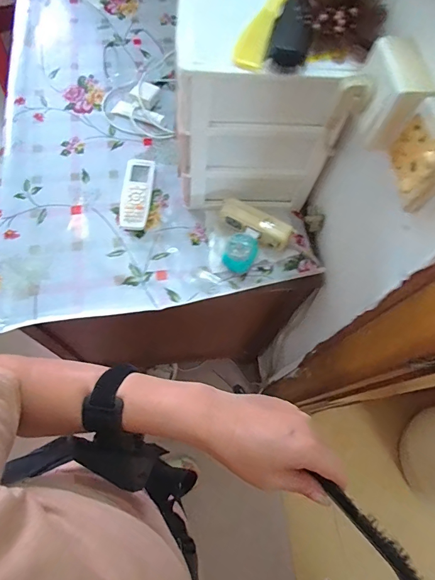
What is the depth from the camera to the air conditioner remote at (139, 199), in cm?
72.7
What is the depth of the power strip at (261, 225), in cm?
69.7
